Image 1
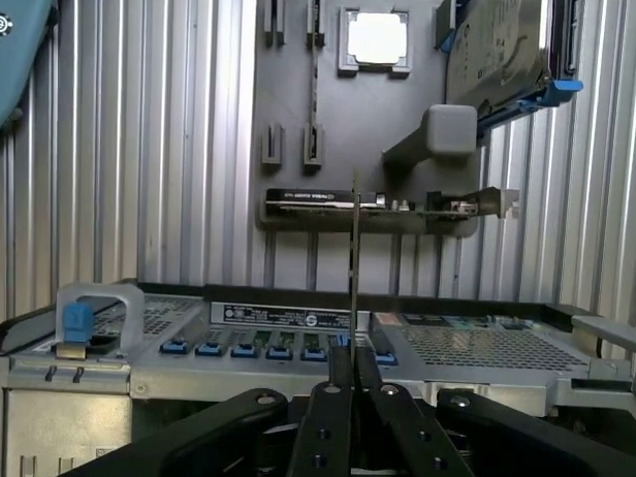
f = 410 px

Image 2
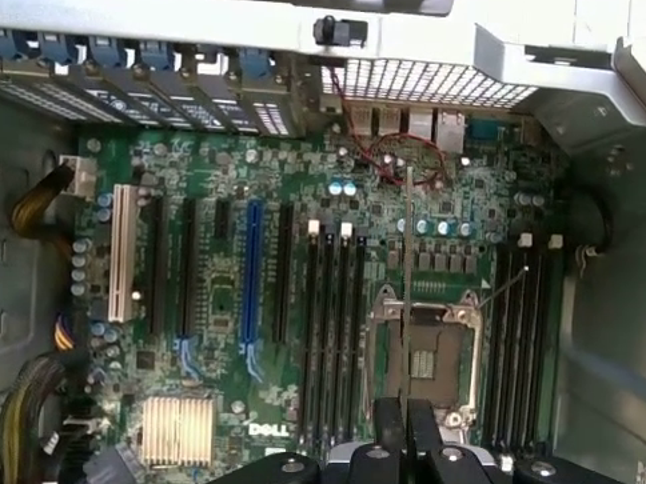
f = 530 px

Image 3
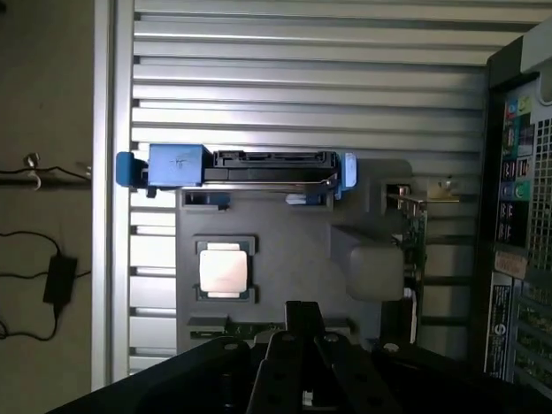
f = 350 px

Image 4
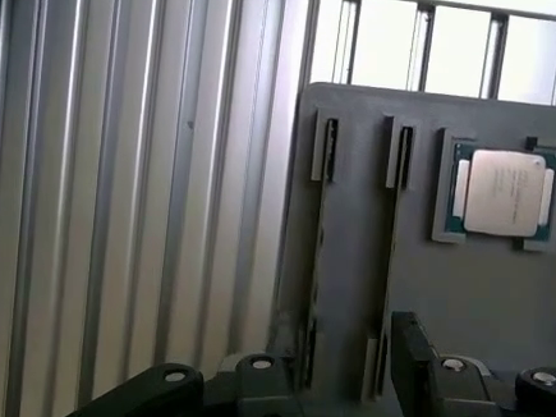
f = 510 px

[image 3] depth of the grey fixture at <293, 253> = 0.32 m.
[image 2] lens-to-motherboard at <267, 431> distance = 0.35 m.
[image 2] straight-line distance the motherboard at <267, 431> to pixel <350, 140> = 0.20 m.
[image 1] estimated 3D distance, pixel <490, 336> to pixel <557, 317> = 0.08 m.
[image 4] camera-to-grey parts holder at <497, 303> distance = 0.27 m.
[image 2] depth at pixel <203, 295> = 0.35 m.
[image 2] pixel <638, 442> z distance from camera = 0.25 m.
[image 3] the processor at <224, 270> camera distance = 0.31 m.
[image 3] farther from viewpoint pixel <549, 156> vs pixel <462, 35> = Pixel <462, 35>.
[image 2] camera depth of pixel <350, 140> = 0.34 m.
